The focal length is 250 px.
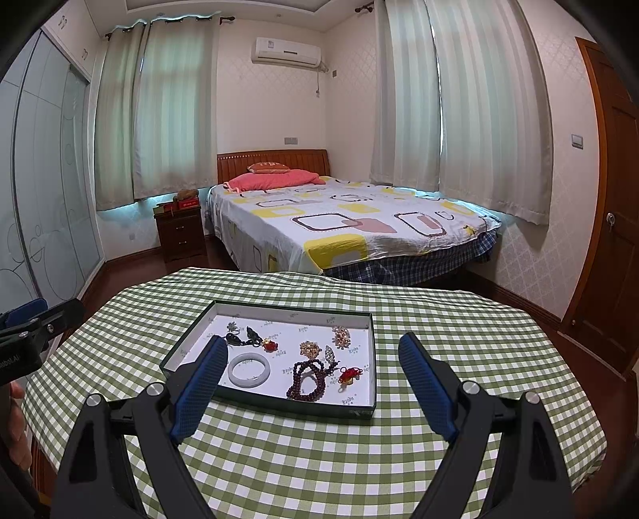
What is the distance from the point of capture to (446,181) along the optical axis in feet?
5.008

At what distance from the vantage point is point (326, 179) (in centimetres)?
261.6

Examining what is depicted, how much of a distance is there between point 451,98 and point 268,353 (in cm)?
195.7

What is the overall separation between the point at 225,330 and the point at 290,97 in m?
2.931

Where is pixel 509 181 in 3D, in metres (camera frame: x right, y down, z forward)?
(1.261, -0.591, 1.086)

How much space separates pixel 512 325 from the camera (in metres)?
0.423

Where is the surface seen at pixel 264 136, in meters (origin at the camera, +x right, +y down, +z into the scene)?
(-0.531, -1.567, 2.437)

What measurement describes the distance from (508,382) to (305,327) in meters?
0.404

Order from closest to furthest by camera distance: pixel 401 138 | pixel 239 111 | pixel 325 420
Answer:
pixel 325 420, pixel 401 138, pixel 239 111

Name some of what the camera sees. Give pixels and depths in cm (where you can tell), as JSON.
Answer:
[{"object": "table", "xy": [319, 459], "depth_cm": 23.2}, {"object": "dark nightstand", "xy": [181, 234], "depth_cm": 204.2}, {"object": "dark red bead bracelet", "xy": [309, 379]}, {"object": "bed", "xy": [351, 228], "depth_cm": 85.1}, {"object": "wooden door", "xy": [615, 208]}, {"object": "pale jade bangle", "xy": [249, 370]}]

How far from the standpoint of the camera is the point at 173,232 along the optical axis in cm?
199.3

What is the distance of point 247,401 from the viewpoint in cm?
30.2

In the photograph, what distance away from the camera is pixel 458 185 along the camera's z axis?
143.7 cm

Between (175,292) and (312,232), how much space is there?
1.524 ft

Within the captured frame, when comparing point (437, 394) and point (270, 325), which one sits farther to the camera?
point (270, 325)

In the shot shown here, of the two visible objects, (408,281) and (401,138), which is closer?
(408,281)

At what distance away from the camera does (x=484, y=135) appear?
110.6 cm

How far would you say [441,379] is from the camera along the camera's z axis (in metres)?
0.077
